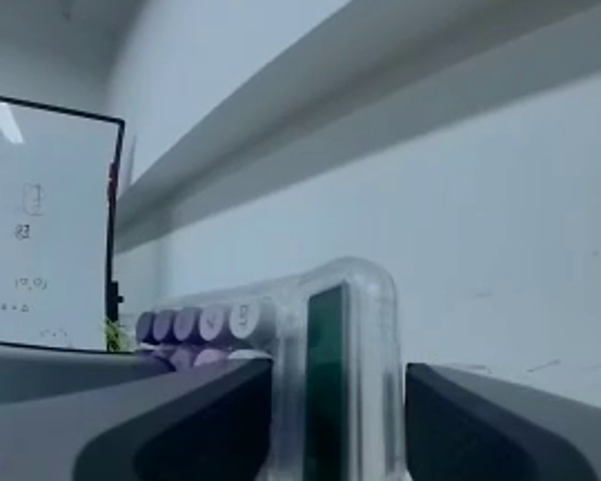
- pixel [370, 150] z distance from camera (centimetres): 53
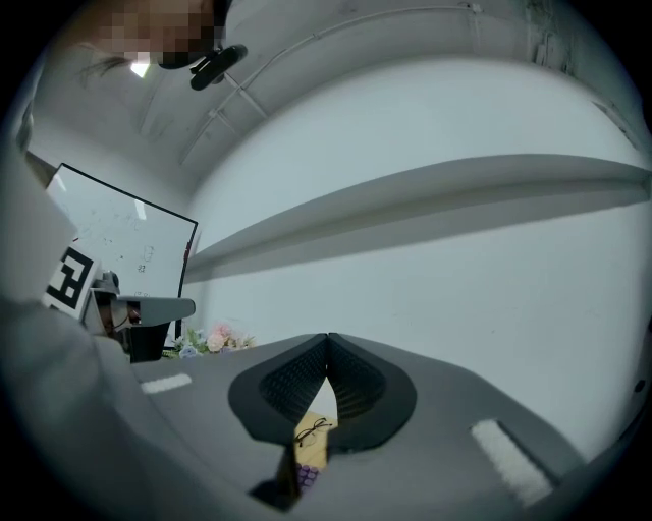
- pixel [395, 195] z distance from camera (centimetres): 45
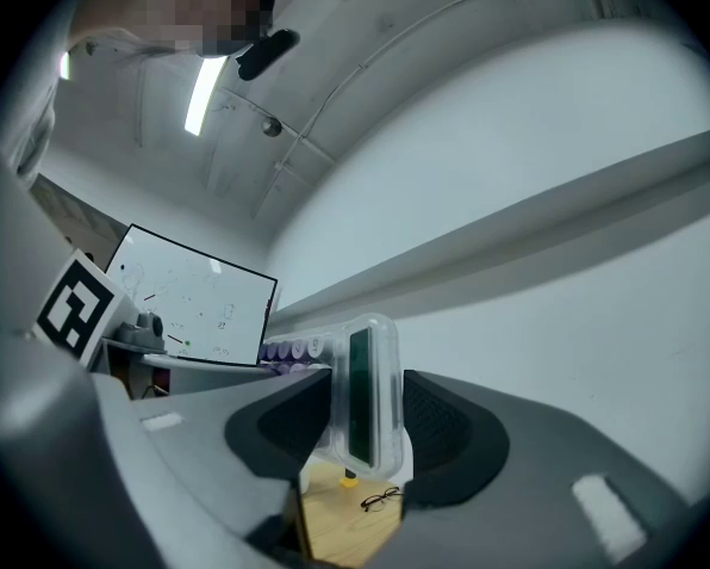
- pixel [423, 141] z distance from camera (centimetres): 66
